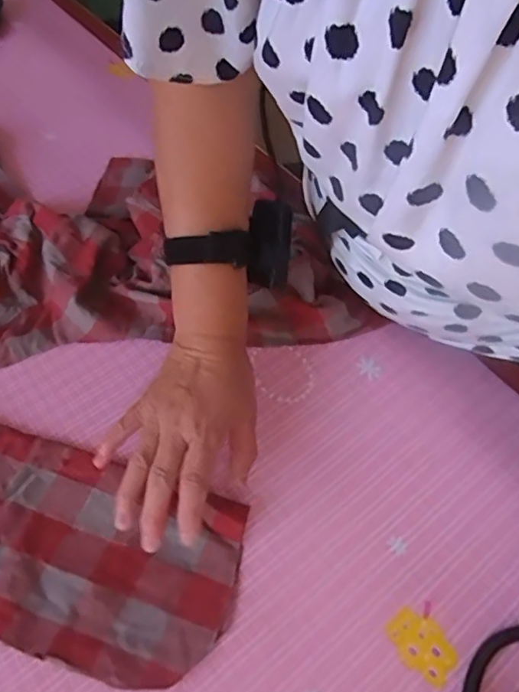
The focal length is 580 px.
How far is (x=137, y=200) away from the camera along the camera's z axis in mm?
576

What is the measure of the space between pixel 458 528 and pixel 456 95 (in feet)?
1.160

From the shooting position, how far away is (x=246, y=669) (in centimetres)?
40.9

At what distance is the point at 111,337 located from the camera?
1.748 ft

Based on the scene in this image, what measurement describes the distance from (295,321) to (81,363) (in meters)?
0.200

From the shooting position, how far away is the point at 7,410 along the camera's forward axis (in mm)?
484

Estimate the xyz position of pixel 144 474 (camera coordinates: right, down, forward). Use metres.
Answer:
(-0.083, 0.091, 0.418)

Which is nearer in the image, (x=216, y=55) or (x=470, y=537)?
(x=216, y=55)

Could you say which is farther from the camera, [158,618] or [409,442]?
[409,442]

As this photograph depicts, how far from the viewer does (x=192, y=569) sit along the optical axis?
1.424 ft

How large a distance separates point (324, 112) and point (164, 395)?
24.2cm

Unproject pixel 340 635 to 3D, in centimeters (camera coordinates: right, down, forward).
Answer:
(5.4, 19.8, 42.7)

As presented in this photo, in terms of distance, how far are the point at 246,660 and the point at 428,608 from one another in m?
0.134

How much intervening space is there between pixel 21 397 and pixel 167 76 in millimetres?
303

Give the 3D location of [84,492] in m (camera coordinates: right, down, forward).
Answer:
(-0.137, 0.113, 0.453)

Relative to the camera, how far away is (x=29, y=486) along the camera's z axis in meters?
0.448

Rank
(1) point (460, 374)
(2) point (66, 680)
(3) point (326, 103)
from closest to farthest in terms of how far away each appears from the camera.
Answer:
(3) point (326, 103) → (2) point (66, 680) → (1) point (460, 374)

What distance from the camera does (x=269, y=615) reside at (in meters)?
0.428

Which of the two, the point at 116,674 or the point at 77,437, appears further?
the point at 77,437

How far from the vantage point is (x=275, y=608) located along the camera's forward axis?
1.415 ft

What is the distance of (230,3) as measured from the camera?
0.950 feet

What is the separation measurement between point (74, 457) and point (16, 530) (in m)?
0.066

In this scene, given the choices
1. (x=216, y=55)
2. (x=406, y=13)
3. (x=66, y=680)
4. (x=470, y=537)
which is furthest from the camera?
(x=470, y=537)
